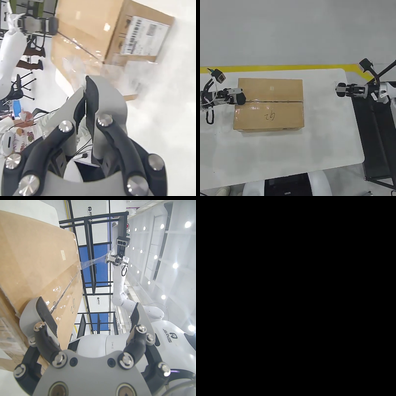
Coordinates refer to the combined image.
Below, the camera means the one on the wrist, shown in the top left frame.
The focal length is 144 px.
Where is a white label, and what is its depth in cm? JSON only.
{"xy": [143, 35], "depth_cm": 30.0}
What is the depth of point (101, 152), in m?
0.088
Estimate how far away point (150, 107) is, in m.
0.393
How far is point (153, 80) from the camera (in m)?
0.382
